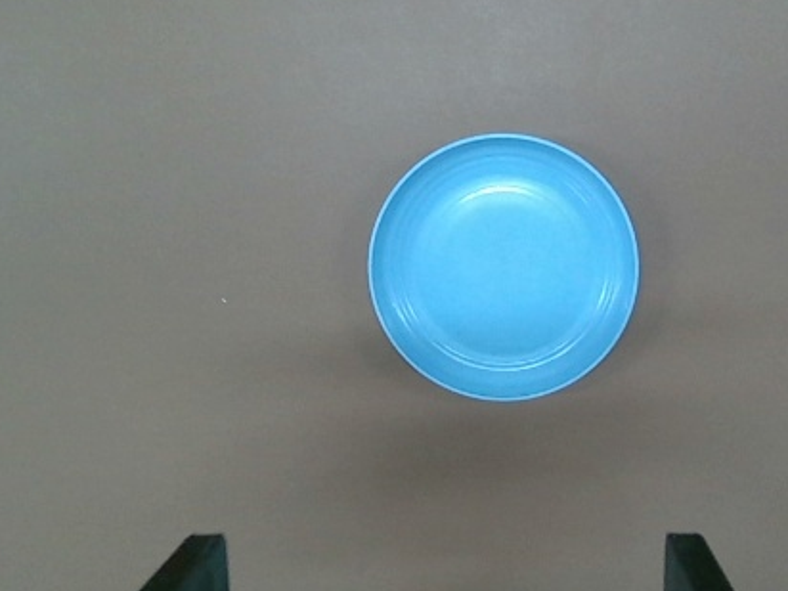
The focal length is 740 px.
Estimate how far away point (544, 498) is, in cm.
59.2
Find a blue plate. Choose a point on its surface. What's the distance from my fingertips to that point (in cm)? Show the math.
Where the fingertips would meet: pixel (449, 550), depth ≈ 16.4 cm
Blue plate: pixel (503, 247), depth ≈ 55.4 cm
Forward = object depth − fingertip depth = 55.4 − 16.4 = 39.0 cm
Right of the fingertips ≈ 1.7 cm
Down from the fingertips ≈ -7.9 cm
Straight-line distance = √(forward² + right² + down²) = √(39.0² + 1.7² + (-7.9)²) = 39.8 cm
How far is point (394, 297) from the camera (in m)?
0.55
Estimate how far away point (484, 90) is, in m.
0.55
